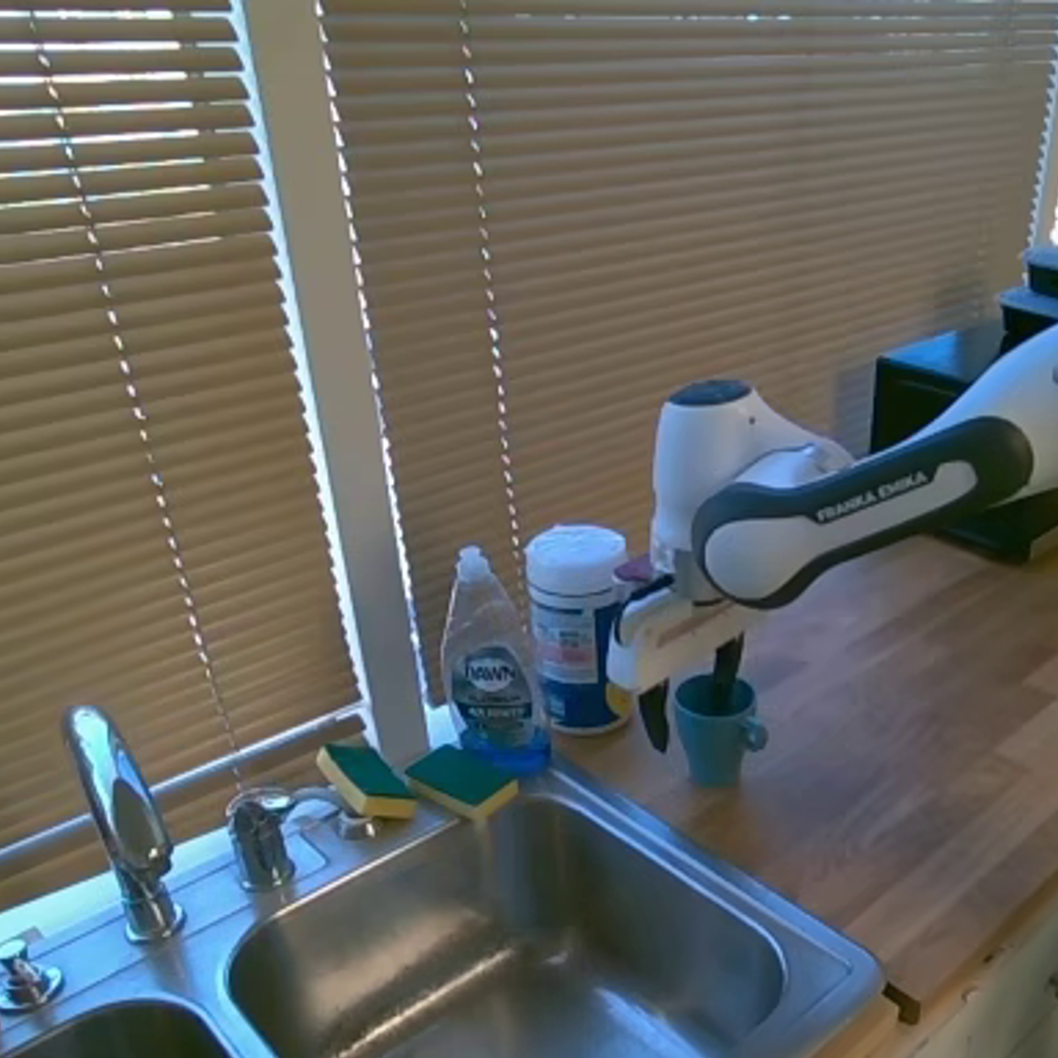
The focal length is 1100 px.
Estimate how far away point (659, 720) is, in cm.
103.5
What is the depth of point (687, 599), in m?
0.973
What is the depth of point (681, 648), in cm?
99.7
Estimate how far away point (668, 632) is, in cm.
97.5
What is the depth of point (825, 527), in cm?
78.8
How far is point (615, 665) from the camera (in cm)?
97.2
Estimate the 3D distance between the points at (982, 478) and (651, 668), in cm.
35.1
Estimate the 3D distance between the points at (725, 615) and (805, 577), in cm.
22.2
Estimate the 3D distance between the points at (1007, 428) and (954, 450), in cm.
3.6
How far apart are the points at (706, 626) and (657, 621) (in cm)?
7.6
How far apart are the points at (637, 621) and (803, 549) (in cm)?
19.6
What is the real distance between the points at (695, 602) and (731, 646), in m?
0.104
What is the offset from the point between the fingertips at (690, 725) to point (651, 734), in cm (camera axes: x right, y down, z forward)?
-3.8, 0.6, -3.7
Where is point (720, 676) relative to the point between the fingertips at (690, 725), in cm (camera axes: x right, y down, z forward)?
3.0, -4.9, -0.2
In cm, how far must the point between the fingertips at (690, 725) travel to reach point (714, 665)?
6.5
